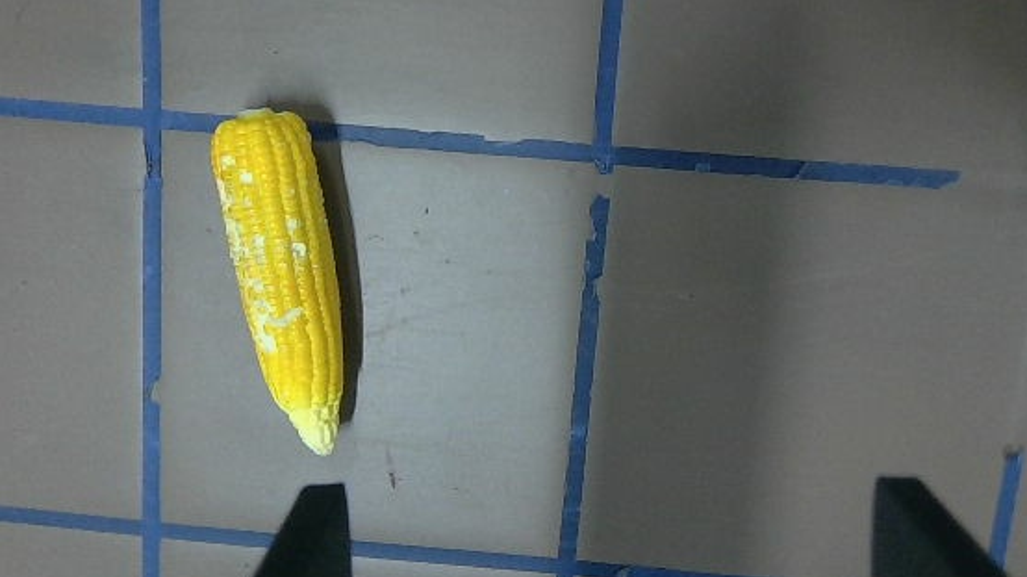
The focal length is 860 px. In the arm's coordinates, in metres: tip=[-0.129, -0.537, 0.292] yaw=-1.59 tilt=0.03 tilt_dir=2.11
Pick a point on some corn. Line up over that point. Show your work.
Corn: pixel (262, 153)
Spot straight below the gripper: (577, 230)
Error right in the image: about -0.148 m
Error up in the image: about 0.047 m
Image right, in the arm's axes = (cos(yaw), sin(yaw)) = (cos(-1.59), sin(-1.59)) = (-0.019, -1.000)
Image up, in the arm's axes = (-sin(yaw), cos(yaw)) = (1.000, -0.019)
Move = error right * image right + error up * image up = -0.148 * (-0.019, -1.000) + 0.047 * (1.000, -0.019) = (0.050, 0.147) m
Goal = tip + move = (-0.129, -0.537) + (0.050, 0.147) = (-0.079, -0.390) m
Distance to move = sqrt(0.050^2 + 0.147^2) = 0.155 m
Lined up before the move (within 0.02 m)? 0.155 >= 0.02, so no
